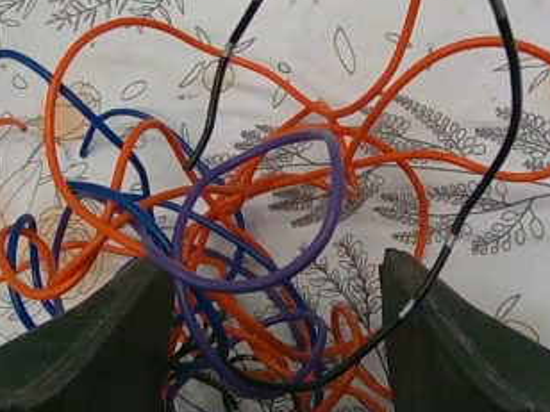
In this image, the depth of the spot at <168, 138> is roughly 18.7 centimeters.
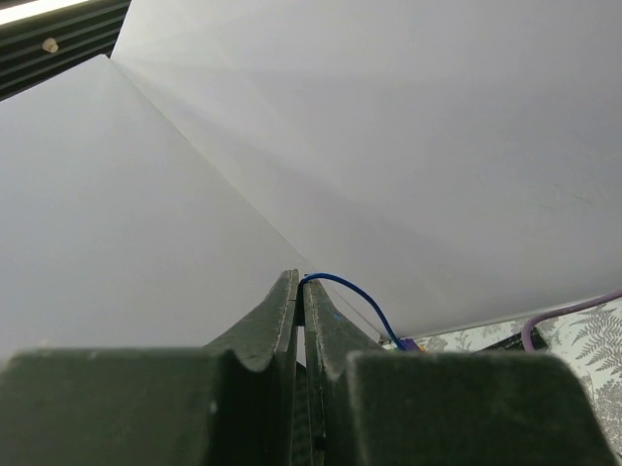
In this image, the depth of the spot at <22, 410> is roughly 3.0 centimeters.
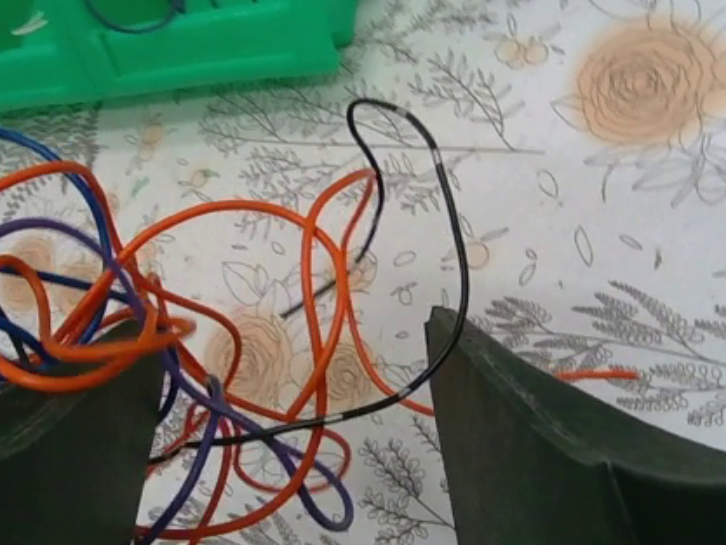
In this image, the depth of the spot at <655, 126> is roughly 22.3 centimeters.
